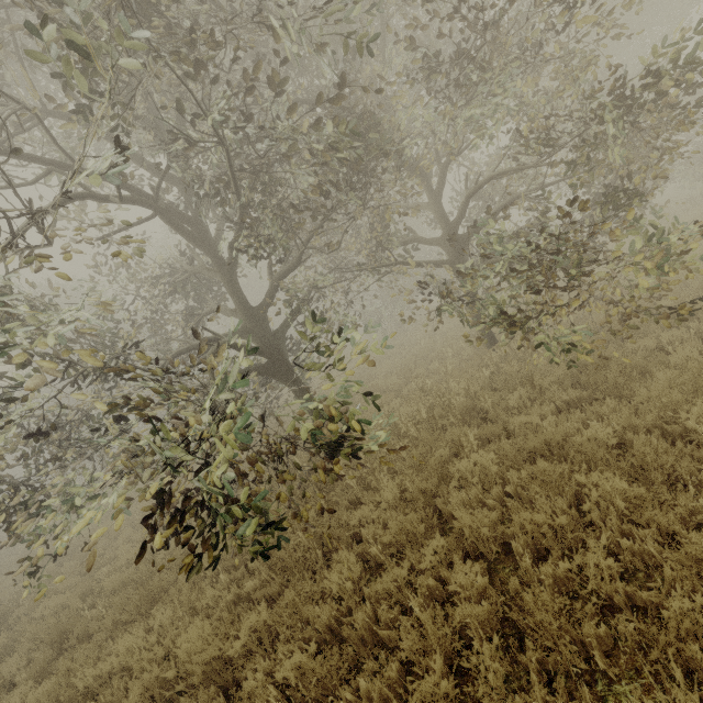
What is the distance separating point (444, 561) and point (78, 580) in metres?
11.1

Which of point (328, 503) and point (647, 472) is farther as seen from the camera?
point (328, 503)

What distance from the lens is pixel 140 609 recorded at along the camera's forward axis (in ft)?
21.6

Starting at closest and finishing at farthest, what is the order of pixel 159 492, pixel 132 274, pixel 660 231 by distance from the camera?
pixel 159 492 → pixel 660 231 → pixel 132 274

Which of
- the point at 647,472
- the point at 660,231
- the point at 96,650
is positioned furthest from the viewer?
the point at 96,650

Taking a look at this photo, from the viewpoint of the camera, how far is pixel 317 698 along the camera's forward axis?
3533mm

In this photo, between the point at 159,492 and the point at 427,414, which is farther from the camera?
the point at 427,414

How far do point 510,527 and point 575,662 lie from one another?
1.83 m

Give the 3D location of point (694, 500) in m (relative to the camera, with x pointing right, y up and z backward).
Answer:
(3.56, -1.54, -3.64)

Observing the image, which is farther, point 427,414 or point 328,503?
point 427,414

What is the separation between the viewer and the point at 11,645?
27.3 ft

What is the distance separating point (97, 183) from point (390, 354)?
52.0ft

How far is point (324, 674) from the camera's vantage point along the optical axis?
3.70 meters

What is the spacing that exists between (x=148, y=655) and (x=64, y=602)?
6135 millimetres

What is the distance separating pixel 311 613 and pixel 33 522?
5701 mm

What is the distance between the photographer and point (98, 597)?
861 centimetres

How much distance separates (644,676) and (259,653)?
4118mm

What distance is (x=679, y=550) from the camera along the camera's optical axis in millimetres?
3199

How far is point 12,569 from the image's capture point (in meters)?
15.0

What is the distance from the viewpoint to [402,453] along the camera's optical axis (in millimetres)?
7152

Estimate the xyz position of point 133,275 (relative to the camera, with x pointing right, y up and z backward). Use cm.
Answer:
(-641, 224, -1034)

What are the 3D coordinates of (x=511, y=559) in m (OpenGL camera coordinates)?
(1.93, -2.52, -4.25)
